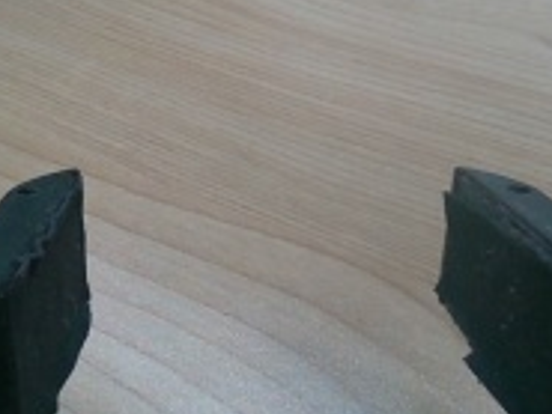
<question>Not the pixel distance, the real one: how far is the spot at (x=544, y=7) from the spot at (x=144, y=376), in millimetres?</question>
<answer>roughly 166 mm</answer>
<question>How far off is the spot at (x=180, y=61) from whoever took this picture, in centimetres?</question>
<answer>roughly 21.2 cm</answer>
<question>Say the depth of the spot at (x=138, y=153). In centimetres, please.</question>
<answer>roughly 18.6 cm</answer>
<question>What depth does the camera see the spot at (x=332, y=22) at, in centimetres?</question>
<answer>roughly 21.7 cm</answer>
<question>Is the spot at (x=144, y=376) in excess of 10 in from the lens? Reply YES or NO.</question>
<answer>NO</answer>
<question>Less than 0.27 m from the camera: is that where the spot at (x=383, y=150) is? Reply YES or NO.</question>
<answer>YES</answer>
